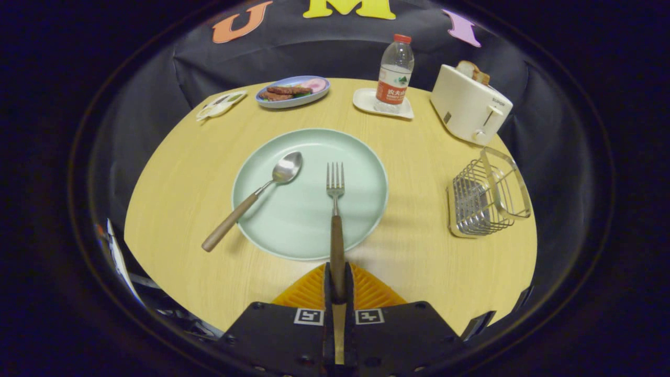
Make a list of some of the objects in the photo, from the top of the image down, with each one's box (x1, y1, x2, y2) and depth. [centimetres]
1. blue oval plate: [255, 75, 330, 109], 39.9 cm
2. white square plate: [353, 88, 414, 119], 35.1 cm
3. light green plate: [232, 129, 388, 260], 19.7 cm
4. spoon with wooden handle: [202, 151, 303, 252], 23.0 cm

